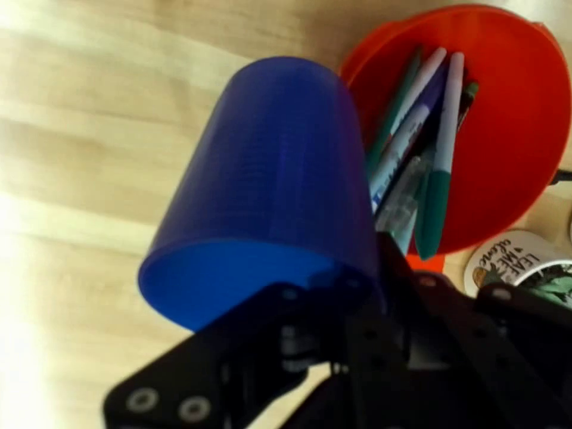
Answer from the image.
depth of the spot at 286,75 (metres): 0.167
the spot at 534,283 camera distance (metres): 0.331
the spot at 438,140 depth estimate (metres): 0.249
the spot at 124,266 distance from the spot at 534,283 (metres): 0.309
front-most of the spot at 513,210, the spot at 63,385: spot at 513,210
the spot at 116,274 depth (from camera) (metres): 0.326
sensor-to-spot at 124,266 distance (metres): 0.324
